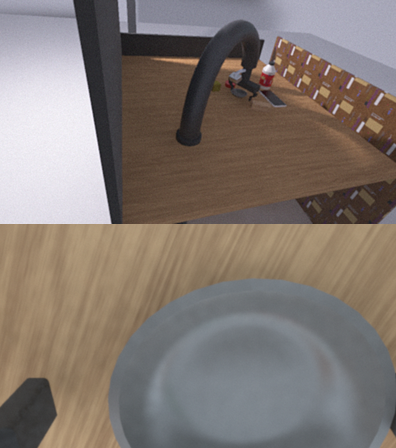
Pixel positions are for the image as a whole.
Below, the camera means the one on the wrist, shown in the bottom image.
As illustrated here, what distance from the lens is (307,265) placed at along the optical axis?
0.345 ft

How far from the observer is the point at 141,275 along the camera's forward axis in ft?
0.355

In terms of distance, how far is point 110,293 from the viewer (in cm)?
11.1

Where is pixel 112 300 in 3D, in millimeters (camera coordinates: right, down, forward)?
(-26, -11, 112)

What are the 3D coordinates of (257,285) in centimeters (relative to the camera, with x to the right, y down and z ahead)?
(1.4, -1.2, 8.7)

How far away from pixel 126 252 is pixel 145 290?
0.012 m

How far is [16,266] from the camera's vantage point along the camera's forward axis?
4.26 inches

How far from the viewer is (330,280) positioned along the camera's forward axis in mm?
107

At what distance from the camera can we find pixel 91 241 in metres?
0.104

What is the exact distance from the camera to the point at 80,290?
111 millimetres

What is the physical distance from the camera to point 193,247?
0.104 metres

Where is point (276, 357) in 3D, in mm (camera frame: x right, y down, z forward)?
(24, 7, 114)

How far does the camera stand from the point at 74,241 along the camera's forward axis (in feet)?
0.342
